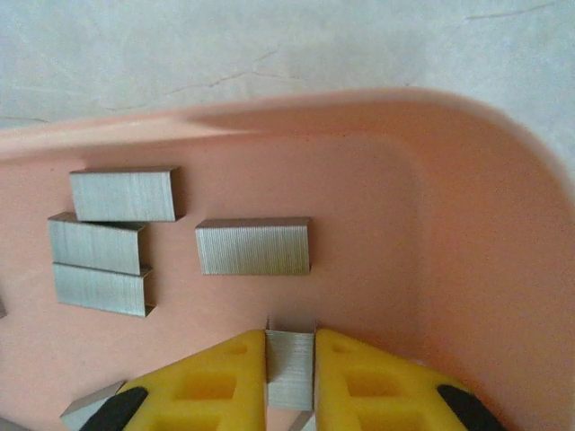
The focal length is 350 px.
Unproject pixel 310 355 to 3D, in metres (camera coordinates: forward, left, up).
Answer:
(0.088, -0.007, -0.035)

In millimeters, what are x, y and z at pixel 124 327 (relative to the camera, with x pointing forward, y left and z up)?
(103, 46, -32)

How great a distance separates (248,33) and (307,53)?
13 mm

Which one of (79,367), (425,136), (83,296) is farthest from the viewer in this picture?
(79,367)

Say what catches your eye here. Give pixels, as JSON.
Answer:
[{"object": "salmon-pink tray", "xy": [467, 224]}]

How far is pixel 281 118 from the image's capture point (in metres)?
0.076

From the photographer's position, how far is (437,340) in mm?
82

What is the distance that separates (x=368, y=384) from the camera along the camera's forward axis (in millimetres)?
71

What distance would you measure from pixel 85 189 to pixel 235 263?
40 mm

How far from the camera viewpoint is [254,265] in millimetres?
83

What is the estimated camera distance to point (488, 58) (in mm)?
67

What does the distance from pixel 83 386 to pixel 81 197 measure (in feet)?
0.232

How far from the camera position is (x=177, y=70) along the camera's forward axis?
7.8 cm

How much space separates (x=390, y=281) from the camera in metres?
0.084

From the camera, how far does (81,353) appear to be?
0.362 ft

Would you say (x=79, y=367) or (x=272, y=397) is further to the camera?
(x=79, y=367)

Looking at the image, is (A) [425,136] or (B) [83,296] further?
(B) [83,296]
